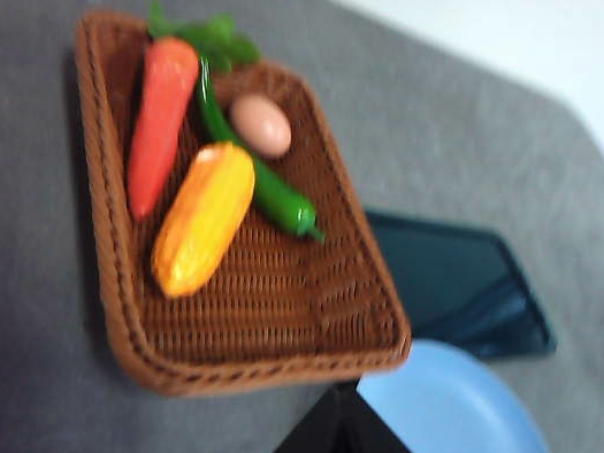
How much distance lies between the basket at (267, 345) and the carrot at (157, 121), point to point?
174 mm.
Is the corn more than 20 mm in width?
Yep.
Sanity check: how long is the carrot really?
131 mm.
